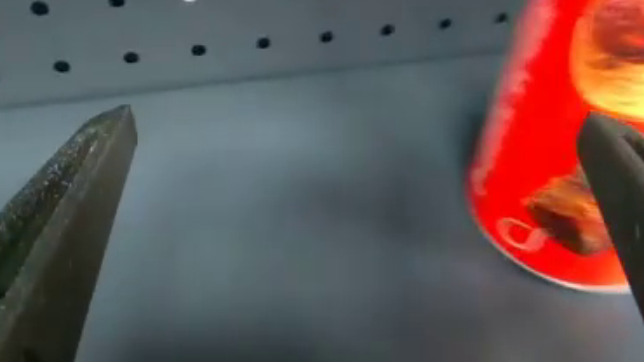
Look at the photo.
**Can you tell how far point (369, 164) is from the camera?**
Close to 0.194 m.

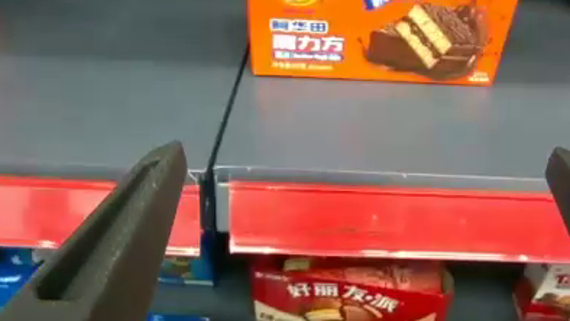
**Can you tell how far point (294, 234) is from the camera?**
Close to 0.256 m.

